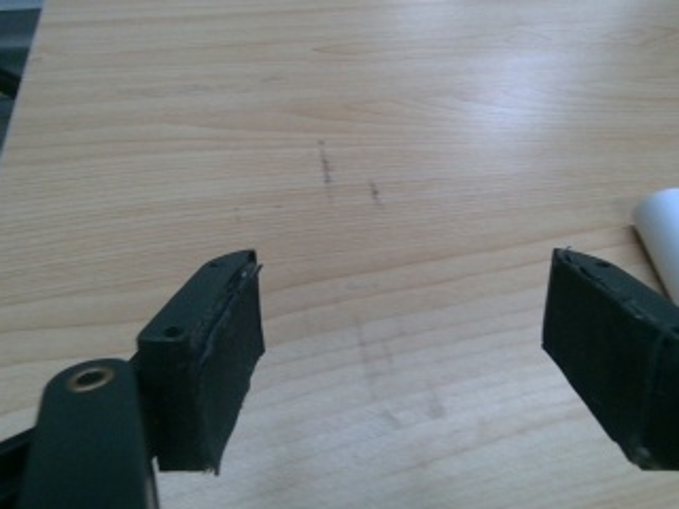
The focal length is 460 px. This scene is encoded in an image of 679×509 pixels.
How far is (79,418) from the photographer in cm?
6.0

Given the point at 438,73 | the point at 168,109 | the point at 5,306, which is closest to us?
the point at 5,306

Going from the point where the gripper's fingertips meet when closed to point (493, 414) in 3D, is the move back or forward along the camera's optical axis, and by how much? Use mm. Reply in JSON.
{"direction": "forward", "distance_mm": 46}

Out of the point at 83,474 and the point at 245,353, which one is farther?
the point at 245,353

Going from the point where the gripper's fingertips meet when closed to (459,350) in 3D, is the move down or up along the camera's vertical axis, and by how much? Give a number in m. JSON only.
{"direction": "down", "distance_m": 0.029}

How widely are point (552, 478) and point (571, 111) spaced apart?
19.8 cm

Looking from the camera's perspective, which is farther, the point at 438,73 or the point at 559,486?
the point at 438,73

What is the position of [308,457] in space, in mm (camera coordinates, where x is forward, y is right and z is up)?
(151, -10, -66)

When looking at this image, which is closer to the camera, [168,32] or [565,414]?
[565,414]

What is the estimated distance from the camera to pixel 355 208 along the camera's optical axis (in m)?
0.21

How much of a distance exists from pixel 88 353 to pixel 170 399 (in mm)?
119

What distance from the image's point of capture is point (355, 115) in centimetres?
24.6

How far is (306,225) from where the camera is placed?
0.666 feet

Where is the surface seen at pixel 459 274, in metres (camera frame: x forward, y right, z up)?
(0.191, 0.050, -0.008)

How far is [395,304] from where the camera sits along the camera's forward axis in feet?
0.60

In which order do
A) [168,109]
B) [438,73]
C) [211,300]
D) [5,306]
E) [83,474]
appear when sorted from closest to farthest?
[83,474], [211,300], [5,306], [168,109], [438,73]

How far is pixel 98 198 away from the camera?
0.686 feet

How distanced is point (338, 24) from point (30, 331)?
0.800ft

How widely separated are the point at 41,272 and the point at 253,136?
0.365 feet

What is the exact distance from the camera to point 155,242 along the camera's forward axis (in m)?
0.20

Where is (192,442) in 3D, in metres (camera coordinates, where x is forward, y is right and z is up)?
(0.072, -0.023, -0.029)

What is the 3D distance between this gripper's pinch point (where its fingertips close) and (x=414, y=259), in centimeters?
8.4

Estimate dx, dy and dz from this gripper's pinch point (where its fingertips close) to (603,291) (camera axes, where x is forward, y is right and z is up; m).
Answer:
(-0.032, 0.034, 0.001)

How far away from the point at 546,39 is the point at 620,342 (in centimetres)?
28.4

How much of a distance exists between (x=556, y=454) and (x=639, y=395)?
96mm

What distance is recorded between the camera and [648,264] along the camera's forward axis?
197 millimetres

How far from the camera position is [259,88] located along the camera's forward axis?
256mm
